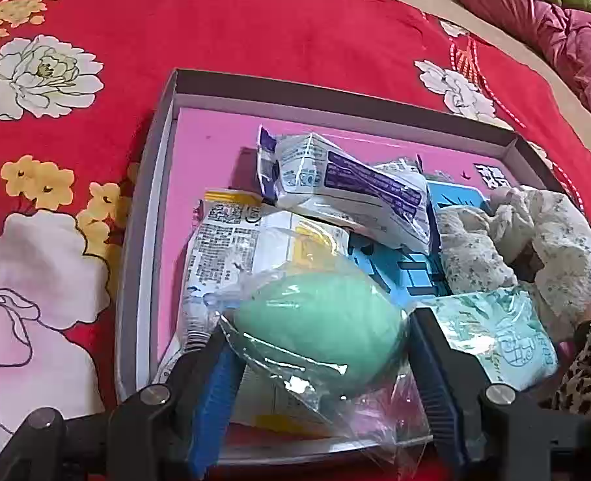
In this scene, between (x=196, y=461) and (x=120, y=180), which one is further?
(x=120, y=180)

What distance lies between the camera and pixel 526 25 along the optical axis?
2.614 feet

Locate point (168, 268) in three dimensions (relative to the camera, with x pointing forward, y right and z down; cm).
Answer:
(17.5, -5.7, 1.3)

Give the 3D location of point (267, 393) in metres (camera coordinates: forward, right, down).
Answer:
(0.131, -0.010, 0.053)

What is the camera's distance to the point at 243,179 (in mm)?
227

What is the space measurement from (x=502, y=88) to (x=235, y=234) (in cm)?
47.0

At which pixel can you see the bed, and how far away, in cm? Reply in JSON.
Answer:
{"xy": [268, 32], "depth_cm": 35.3}

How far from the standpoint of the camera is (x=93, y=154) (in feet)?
0.640

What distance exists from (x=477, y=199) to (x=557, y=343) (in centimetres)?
14.2

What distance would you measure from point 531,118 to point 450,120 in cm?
23.6

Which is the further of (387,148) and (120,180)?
(387,148)

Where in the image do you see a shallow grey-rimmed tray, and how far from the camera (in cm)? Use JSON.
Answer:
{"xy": [334, 103], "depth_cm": 27.7}

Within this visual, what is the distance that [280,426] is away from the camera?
130 mm

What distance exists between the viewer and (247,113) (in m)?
0.266

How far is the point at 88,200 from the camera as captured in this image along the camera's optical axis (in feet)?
0.576

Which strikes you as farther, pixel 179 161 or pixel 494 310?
pixel 179 161

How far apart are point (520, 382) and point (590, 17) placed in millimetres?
1068

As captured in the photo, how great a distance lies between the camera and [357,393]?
0.107 m

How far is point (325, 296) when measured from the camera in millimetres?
111
